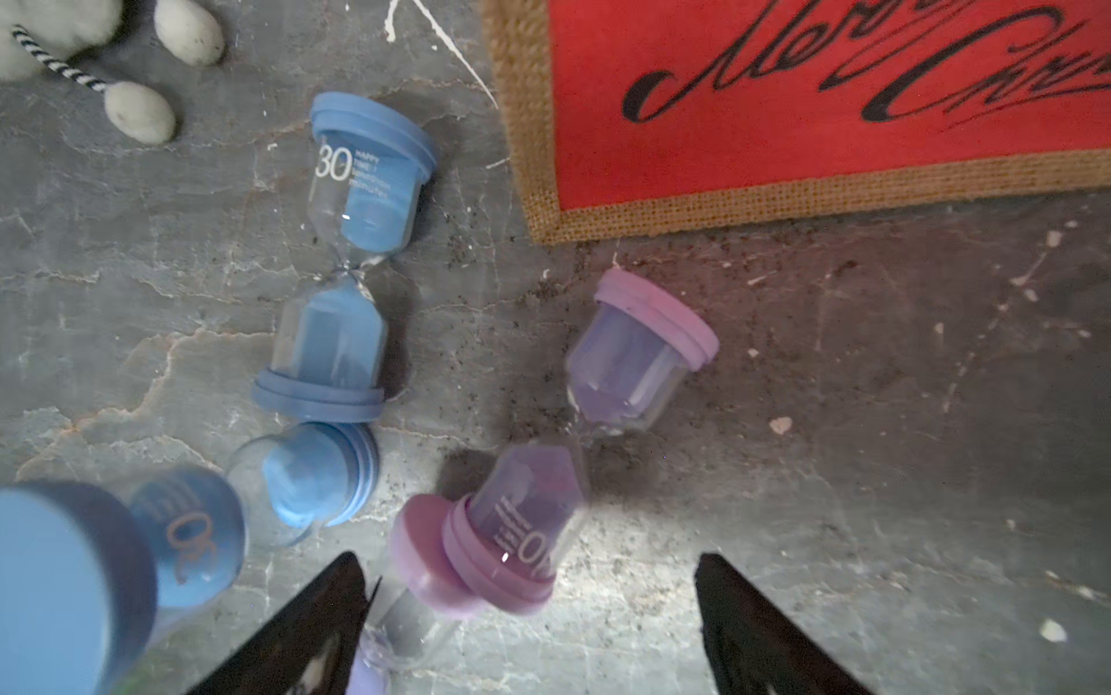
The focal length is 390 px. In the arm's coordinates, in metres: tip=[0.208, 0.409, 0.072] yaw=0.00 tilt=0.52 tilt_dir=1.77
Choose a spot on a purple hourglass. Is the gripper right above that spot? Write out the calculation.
Purple hourglass: pixel (576, 445)
Going straight down, the gripper lands at: (551, 521)
Gap right in the picture ≈ 0.007 m
Gap up in the picture ≈ 0.018 m
Picture right, in the arm's axes = (cos(yaw), sin(yaw)) = (cos(0.00), sin(0.00)) = (1.000, 0.000)
Picture up, in the arm's axes = (-sin(yaw), cos(yaw)) = (0.000, 1.000)
Move = gap right * picture right + gap up * picture up = 0.007 * (1.000, 0.000) + 0.018 * (0.000, 1.000) = (0.007, 0.018) m
Target = tip + move = (0.208, 0.409) + (0.007, 0.018) = (0.215, 0.427) m
Distance to move = sqrt(0.007^2 + 0.018^2) = 0.019 m
Lined up (within 0.02 m)? 0.019 < 0.02, so yes
